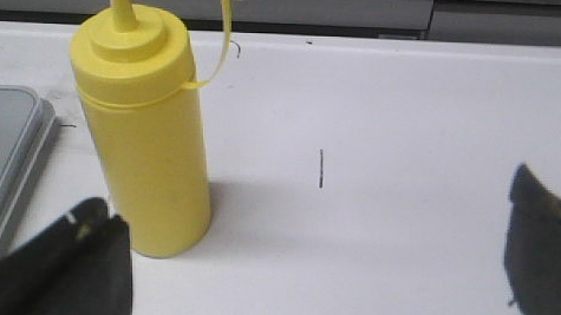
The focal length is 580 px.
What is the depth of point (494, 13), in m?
0.56
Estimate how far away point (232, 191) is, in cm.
43.1
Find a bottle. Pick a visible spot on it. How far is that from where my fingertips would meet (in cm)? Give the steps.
Where the fingertips would meet: at (317, 235), depth ~ 11.7 cm
Bottle: at (131, 53), depth ~ 28.6 cm
Ahead = object depth - fingertip depth = 28.6 - 11.7 = 16.9 cm
Right of the fingertips ~ -8.7 cm
Down from the fingertips ~ -4.3 cm
Distance = sqrt(ahead**2 + right**2 + down**2) = sqrt(16.9**2 + (-8.7)**2 + (-4.3)**2) = 19.5 cm
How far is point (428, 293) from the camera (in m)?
0.38
